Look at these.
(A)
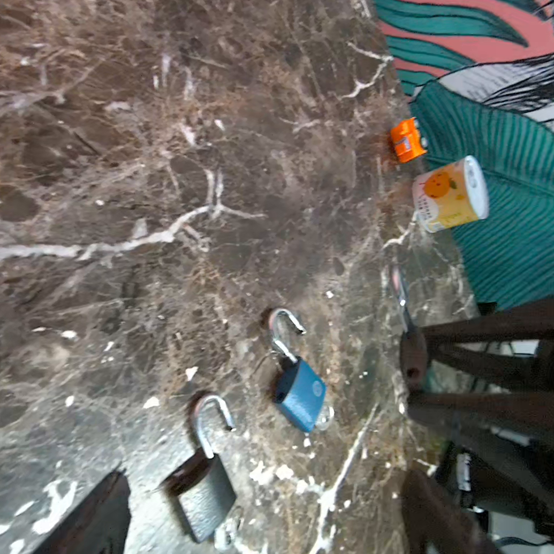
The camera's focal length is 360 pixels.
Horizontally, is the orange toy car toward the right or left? Right
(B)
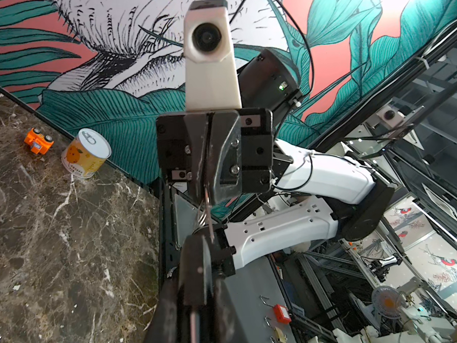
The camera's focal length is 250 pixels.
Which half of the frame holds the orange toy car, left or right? Left
